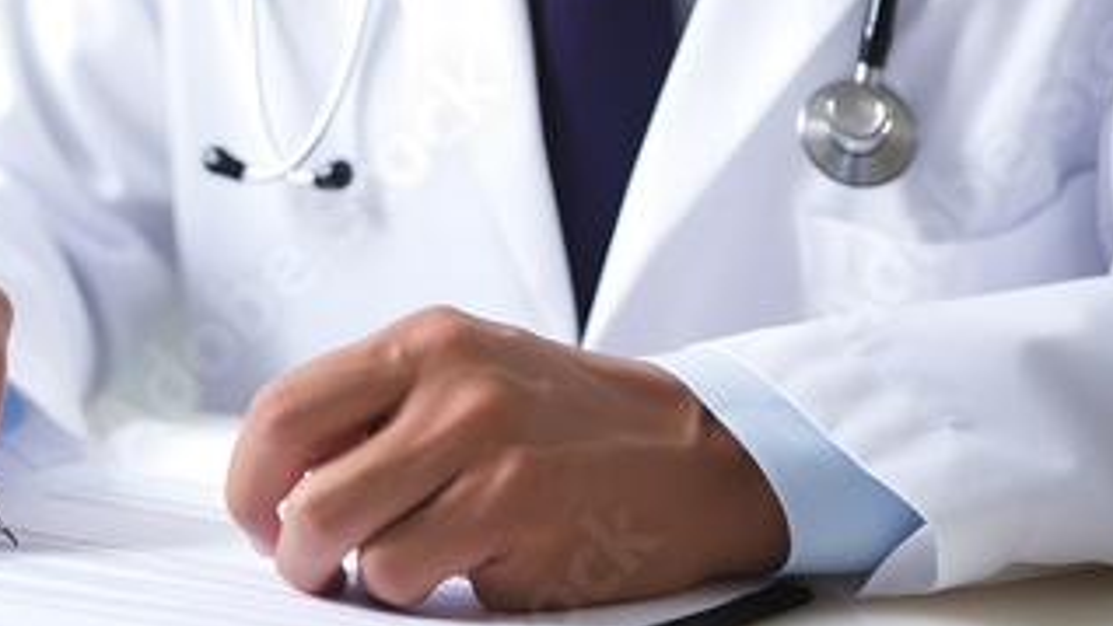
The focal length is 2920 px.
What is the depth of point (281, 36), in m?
1.181
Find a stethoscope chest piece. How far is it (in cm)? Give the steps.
Location: (859, 134)
Edges: (799, 113), (915, 152)
Apparent size = √((915 - 799)² + (152 - 113)²) = 122 px
Physical size ≈ 4.4 cm
Depth = focal length × physical size / apparent size = 2920 × 4.4 / 122 = 105.3 cm
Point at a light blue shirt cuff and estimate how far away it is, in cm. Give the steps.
Location: (799, 470)
Edges: (691, 347), (883, 557)
Apparent size = √((883 - 691)² + (557 - 347)²) = 285 px
Physical size ≈ 8.5 cm
Depth = focal length × physical size / apparent size = 2920 × 8.5 / 285 = 87.1 cm
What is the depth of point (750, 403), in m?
0.886
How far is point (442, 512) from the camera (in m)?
0.821
